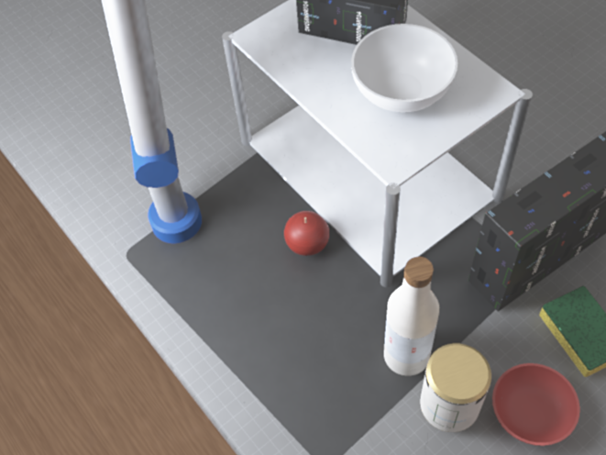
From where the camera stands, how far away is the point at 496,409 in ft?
3.227

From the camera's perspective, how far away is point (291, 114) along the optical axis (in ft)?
4.215

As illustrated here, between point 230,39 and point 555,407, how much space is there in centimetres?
63.2

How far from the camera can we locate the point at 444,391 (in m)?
0.919

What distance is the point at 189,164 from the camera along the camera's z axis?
1.249m

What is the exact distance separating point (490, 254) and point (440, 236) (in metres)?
0.141

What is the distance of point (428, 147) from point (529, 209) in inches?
5.65

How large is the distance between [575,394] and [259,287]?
0.434 metres

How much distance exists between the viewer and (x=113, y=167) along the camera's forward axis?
1.254 metres

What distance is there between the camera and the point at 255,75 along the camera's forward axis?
1341mm

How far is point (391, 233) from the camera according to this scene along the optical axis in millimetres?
997

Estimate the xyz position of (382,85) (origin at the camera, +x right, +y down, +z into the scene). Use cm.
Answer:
(10.0, -17.8, 100.9)

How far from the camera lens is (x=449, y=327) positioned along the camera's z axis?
108.0cm

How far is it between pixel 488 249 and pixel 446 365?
6.62 inches

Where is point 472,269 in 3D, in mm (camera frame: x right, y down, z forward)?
(228, 56, 1083)

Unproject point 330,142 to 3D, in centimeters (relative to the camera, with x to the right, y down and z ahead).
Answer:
(4.3, -13.2, 125.0)

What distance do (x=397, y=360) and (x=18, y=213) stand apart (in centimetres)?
162.7

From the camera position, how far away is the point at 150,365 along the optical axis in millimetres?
2048
